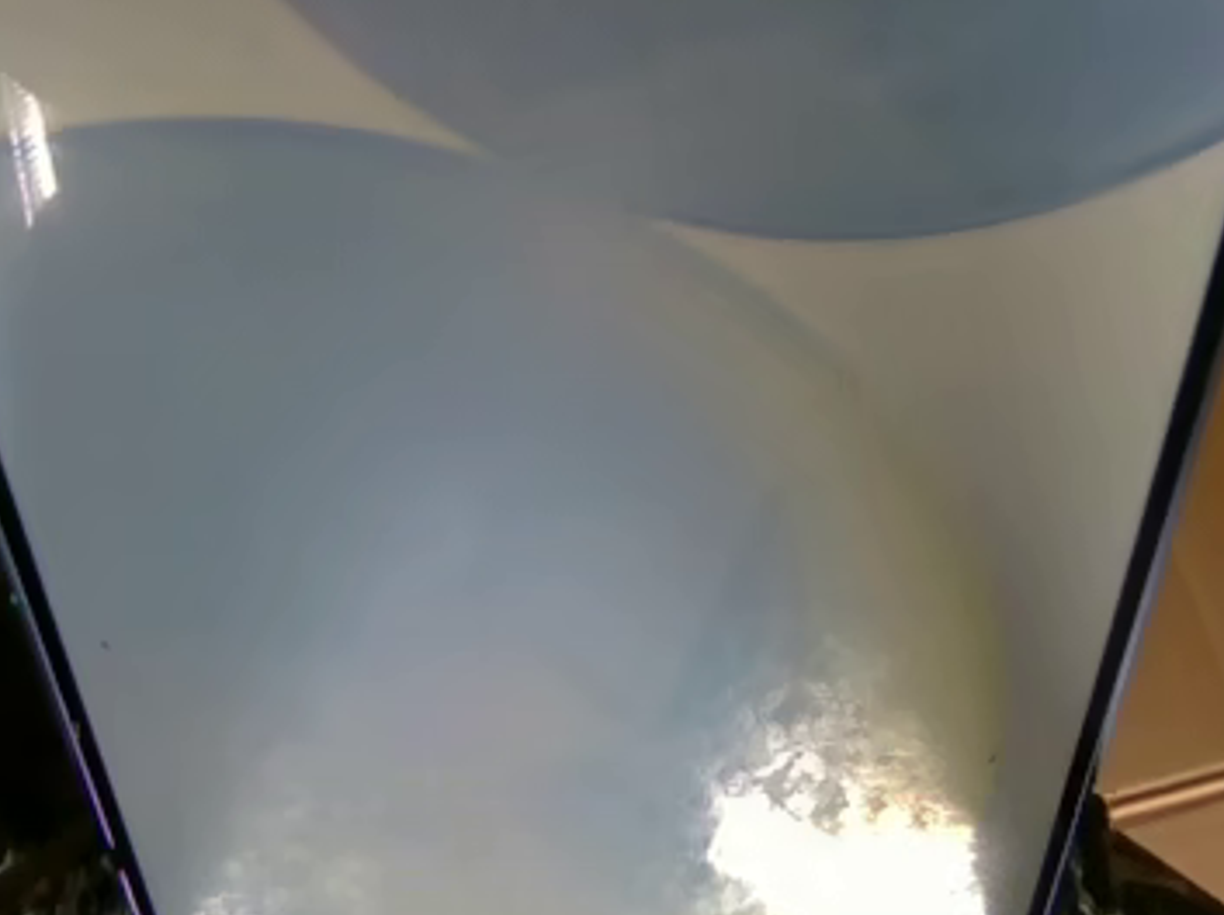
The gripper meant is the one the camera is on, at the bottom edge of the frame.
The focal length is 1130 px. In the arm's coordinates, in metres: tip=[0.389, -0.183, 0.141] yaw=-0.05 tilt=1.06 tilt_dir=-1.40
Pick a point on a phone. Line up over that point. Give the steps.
Phone: at (573, 233)
Going straight down, the gripper lands at: (609, 875)
Offset right in the picture ≈ 0.015 m (measured parallel to the ground, though from here the point appears left of the landing spot)
Offset up in the picture ≈ 0.038 m
Picture right, in the arm's axes = (cos(yaw), sin(yaw)) = (cos(-0.05), sin(-0.05)) = (0.999, -0.050)
Picture up, in the arm's axes = (-sin(yaw), cos(yaw)) = (0.050, 0.999)
Move = offset right × picture right + offset up × picture up = 0.015 × (0.999, -0.050) + 0.038 × (0.050, 0.999) = (0.017, 0.037) m
New position = tip + move = (0.389, -0.183) + (0.017, 0.037) = (0.406, -0.146) m
Distance to move = √(0.017² + 0.037²) = 0.041 m
Lined up before moving (within 0.02 m)? 0.041 ≥ 0.02, so no
